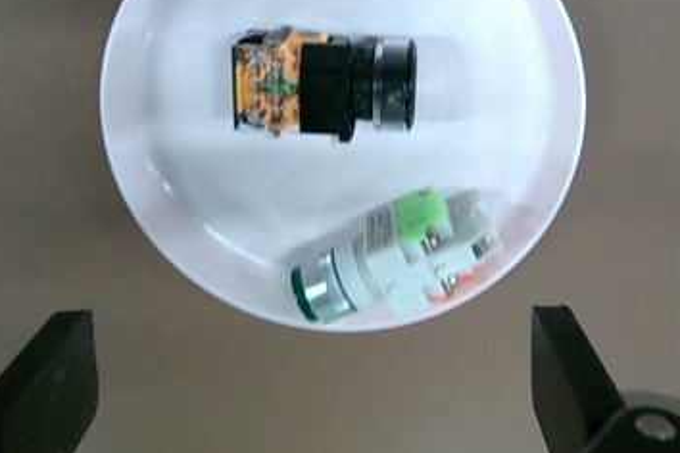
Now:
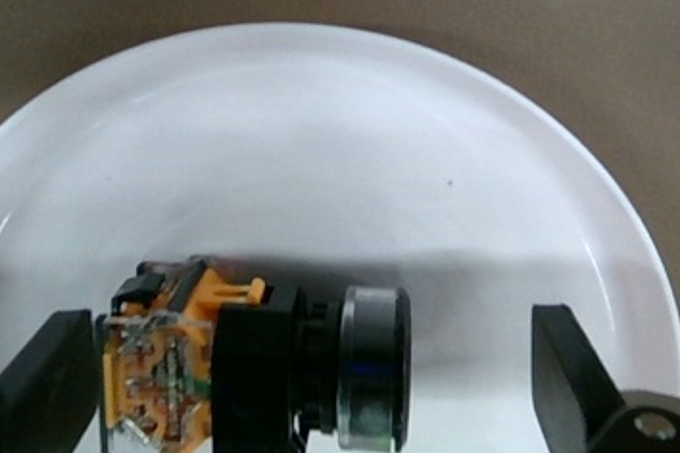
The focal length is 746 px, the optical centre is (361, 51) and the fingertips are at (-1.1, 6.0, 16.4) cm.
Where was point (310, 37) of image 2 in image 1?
out of view
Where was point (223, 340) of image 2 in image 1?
[306, 59]
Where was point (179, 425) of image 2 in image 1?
[280, 111]
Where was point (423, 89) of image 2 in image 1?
out of view
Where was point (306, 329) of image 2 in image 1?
[354, 57]
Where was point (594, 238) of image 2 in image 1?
[532, 14]
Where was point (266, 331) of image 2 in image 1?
[331, 55]
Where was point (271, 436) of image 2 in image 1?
[334, 116]
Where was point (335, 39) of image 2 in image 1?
out of view
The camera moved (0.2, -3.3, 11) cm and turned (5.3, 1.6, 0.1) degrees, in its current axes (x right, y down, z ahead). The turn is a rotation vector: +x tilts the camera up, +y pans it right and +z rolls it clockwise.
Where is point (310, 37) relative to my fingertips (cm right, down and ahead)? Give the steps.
In image 1: out of view, so can't triangulate
Depth ≈ 16.4 cm
Right of the camera = (x − centre x) × depth / focal length = (310 − 361) × 16.4 / 746 = -1.1 cm
Down from the camera = (y − centre y) × depth / focal length = (37 − 51) × 16.4 / 746 = -0.3 cm
Offset = (right, down, depth) − fingertips = (-1.1, -0.3, 16.4) − (-1.1, 6.0, 16.4) = (0.0, -6.3, 0.0) cm
Would closing now pinch that exact spot? no
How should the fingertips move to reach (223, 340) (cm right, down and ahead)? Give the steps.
In image 1: (306, 59)
Lens distortion: small
With the camera's turn undone = (306, 59) rotated by (-5.3, -1.6, -0.1) degrees = (285, 129)
Disparity in y = 129 − 340 = -211 px
Pixels from centre = 129 − 51 = 78 px
Depth = (focal length × move down − pixels from centre × move ahead) / disparity = (746 × (-3.3) − 78 × 11) / (-211) = (-2461.8 − 858) / (-211) = -3319.8 / (-211) = 15.7 cm
Right of the camera = (x − centre x) × depth / focal length = (223 − 361) × 15.7 / 746 = -2.9 cm
Down from the camera = (y − centre y) × depth / focal length = (340 − 51) × 15.7 / 746 = 6.1 cm
Offset = (right, down, depth) − fingertips = (-2.9, 6.1, 15.7) − (-1.1, 6.0, 16.4) = (-1.8, 0.1, -0.7) cm
Would closing now pinch that exact spot? yes
